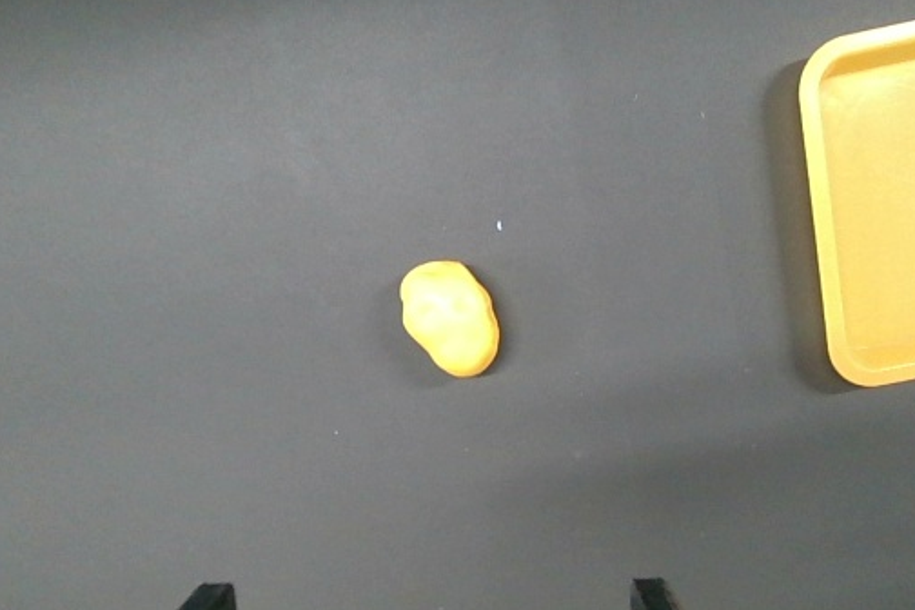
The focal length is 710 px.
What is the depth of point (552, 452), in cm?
60.0
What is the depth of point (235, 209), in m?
0.565
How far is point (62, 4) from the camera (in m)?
0.538
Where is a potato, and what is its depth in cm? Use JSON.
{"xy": [452, 318], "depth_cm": 51.8}
